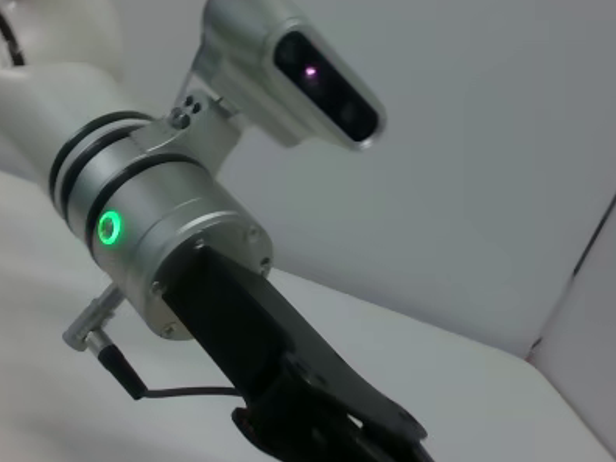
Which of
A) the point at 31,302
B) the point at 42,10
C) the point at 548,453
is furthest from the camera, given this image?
the point at 548,453

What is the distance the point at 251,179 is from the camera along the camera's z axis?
0.83 metres

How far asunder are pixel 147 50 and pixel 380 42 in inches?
7.76

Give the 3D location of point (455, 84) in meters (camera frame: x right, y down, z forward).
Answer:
(0.130, -0.129, 0.824)

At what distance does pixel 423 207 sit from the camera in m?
0.86

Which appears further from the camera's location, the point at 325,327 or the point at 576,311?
the point at 576,311

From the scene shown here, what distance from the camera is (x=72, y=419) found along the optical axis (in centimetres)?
48.2

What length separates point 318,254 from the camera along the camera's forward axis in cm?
86.4

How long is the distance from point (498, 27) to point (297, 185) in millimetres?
225

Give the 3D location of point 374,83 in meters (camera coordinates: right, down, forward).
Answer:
(0.058, -0.129, 0.816)

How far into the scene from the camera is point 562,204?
873 mm

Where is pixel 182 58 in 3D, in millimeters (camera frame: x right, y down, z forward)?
(-105, -145, 790)

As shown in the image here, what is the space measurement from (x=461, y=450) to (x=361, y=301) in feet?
0.79

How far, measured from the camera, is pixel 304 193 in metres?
0.84

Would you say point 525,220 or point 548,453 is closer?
point 548,453

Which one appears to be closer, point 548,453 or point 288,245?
point 548,453

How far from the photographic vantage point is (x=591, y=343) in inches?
32.88

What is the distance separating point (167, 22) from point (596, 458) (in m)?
0.49

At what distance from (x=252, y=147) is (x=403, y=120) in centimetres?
13.6

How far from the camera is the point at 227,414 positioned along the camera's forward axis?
553 mm

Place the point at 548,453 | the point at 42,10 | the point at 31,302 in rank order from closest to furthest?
the point at 42,10, the point at 31,302, the point at 548,453

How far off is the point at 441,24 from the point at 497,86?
0.252ft

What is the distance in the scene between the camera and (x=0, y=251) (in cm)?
62.5
